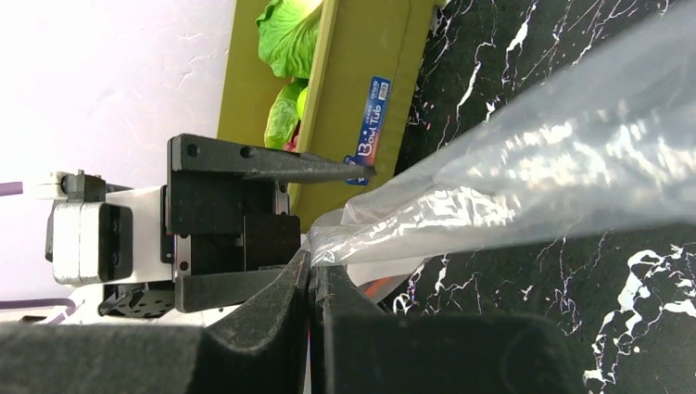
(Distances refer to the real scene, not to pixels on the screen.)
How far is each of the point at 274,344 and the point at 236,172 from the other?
178 millimetres

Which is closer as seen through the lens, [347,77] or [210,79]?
[347,77]

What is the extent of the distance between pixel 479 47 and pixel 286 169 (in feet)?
0.963

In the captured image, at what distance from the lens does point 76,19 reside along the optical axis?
0.551 metres

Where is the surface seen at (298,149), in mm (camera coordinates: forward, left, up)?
(399, 49, 46)

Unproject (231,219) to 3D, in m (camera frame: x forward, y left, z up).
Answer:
(0.228, 0.067, -0.013)

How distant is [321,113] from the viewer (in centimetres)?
40.1

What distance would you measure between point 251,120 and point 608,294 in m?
0.509

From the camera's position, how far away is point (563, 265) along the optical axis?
0.349 m

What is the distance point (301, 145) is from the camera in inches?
15.63

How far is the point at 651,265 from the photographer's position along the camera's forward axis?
297 millimetres

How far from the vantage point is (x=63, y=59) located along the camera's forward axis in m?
0.562

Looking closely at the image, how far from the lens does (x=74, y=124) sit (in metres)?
0.604

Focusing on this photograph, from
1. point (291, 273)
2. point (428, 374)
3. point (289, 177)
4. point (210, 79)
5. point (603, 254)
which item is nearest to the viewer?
point (428, 374)

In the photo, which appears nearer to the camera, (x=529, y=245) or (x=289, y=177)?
(x=289, y=177)

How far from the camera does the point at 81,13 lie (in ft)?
1.803

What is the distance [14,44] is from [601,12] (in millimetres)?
689

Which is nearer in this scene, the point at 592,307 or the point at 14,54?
the point at 592,307

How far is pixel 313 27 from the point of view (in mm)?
515

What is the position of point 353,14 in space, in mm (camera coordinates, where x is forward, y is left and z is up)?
(393, -5, 176)

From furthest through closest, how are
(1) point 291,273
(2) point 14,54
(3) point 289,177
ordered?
(2) point 14,54 > (3) point 289,177 > (1) point 291,273

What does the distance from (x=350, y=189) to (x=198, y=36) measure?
389mm

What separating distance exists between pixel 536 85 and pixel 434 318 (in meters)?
0.402
